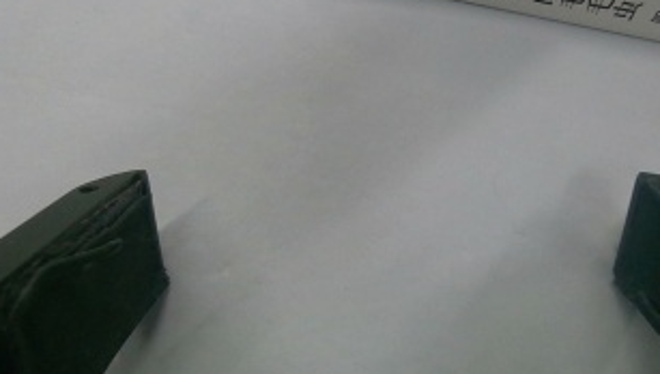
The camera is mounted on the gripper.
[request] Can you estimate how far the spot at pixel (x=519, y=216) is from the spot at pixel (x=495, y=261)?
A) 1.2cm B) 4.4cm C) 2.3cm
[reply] A)
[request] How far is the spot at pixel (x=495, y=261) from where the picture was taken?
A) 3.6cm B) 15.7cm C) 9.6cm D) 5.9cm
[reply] C)
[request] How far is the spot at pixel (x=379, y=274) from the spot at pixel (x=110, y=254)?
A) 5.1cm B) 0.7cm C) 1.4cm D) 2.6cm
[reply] A)
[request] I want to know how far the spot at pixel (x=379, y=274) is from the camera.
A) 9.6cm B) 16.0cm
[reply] A)
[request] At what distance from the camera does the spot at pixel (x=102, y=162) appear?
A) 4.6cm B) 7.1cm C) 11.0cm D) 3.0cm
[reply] C)
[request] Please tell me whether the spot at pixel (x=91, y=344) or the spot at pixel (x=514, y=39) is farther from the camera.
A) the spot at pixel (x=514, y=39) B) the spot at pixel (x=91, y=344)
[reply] A)
